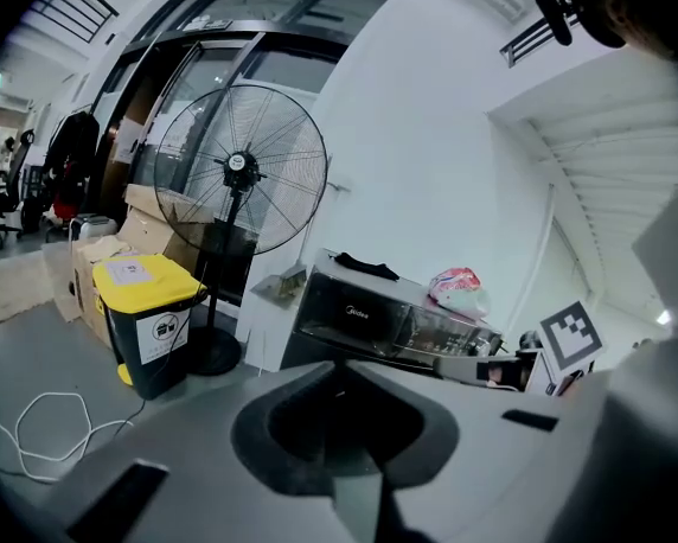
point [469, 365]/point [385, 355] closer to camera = point [469, 365]
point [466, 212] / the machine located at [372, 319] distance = 1.23 m
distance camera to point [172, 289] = 0.52 m
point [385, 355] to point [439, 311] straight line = 0.16 m
